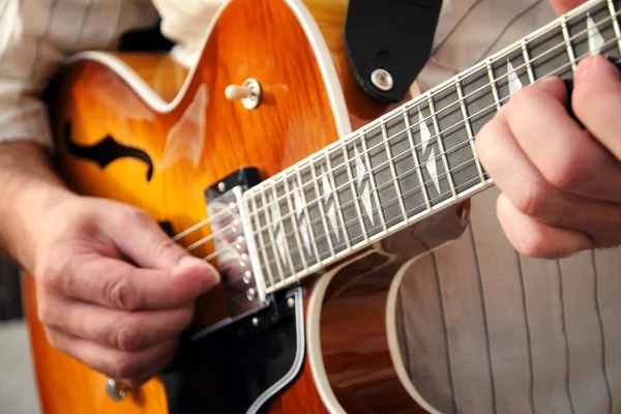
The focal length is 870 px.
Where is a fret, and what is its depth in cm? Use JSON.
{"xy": [469, 139], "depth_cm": 42.0}
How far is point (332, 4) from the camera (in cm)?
52.3
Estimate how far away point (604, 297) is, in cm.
51.1
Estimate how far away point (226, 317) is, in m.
0.57
